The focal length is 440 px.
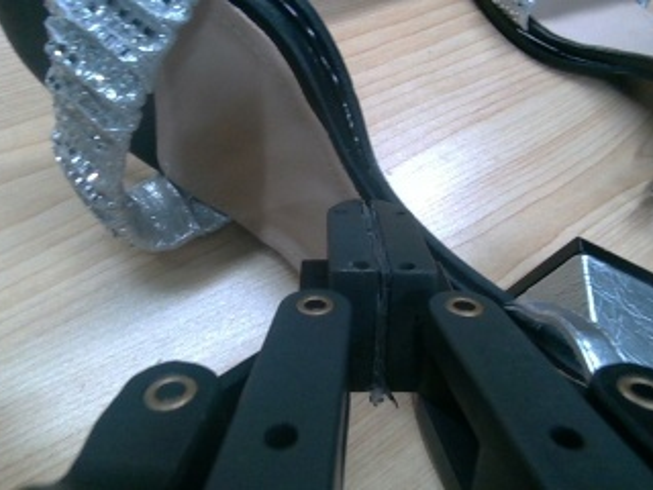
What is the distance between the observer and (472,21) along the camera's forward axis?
0.822 ft

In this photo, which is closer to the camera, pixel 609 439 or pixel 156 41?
pixel 609 439

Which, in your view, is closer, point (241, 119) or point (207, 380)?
point (207, 380)

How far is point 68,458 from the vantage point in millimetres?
130

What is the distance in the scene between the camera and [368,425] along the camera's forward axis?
0.147 meters

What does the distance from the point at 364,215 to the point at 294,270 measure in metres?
0.064

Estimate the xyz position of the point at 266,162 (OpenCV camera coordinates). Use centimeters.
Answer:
(-1.8, -2.5, 13.4)

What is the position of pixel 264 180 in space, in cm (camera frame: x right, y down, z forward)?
(-1.9, -2.0, 13.8)

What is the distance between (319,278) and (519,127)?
6.78 inches

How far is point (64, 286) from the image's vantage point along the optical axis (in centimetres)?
15.1

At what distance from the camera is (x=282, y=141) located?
0.118 meters

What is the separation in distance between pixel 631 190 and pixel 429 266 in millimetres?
184

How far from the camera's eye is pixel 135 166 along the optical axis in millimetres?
176

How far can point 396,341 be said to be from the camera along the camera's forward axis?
86 mm

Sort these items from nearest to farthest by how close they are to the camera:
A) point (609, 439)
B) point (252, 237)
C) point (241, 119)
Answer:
1. point (609, 439)
2. point (241, 119)
3. point (252, 237)

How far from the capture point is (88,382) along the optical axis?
0.459 ft

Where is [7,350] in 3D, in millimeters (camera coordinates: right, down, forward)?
(-101, 33, 140)

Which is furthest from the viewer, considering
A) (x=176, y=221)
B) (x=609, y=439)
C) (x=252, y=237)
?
(x=252, y=237)

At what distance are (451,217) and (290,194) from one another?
85 mm

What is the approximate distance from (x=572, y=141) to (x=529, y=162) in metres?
0.032

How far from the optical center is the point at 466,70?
231 mm

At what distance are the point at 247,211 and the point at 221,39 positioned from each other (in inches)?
2.65

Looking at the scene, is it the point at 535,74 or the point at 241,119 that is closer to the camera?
the point at 241,119
